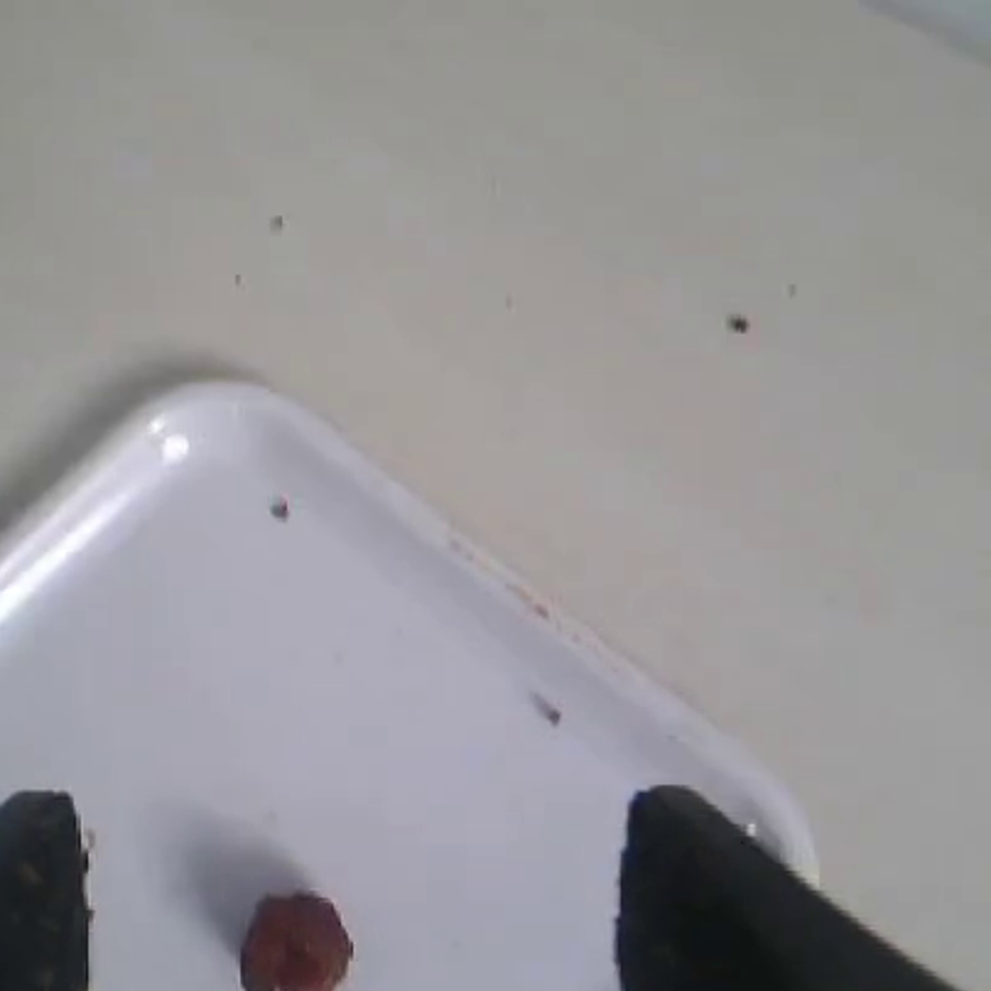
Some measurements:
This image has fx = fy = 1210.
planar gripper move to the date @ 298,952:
1.0 cm to the left / 8.8 cm down
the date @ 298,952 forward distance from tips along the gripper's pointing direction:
9.8 cm
